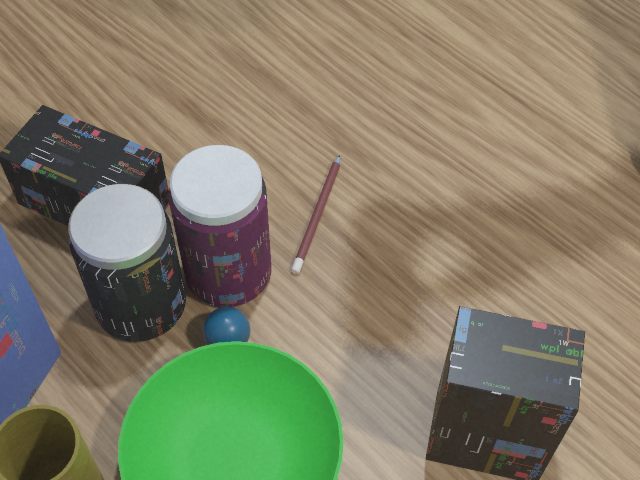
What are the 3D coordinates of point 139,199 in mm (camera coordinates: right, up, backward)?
(-150, 34, -795)

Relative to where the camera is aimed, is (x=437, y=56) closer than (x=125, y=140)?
No

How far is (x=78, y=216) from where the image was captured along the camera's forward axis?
2.575ft

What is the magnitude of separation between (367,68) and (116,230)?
0.41 m

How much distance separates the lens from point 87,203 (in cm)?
79.2

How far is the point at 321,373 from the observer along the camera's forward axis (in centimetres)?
85.8

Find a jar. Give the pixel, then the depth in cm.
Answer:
(221,224), 78.3 cm

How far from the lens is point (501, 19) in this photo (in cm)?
111.1

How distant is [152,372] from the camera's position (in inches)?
33.75

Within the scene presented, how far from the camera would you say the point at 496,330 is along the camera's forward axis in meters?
0.71

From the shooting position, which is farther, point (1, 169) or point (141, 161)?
point (1, 169)

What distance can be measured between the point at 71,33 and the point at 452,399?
649 millimetres

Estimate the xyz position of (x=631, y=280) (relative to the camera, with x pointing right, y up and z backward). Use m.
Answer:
(0.298, -0.039, -0.915)

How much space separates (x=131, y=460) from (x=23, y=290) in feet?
0.53

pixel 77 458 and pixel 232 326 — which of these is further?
pixel 232 326

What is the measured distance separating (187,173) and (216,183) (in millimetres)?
27

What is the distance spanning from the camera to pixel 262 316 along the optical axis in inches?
35.04

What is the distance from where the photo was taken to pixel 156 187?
3.009 feet
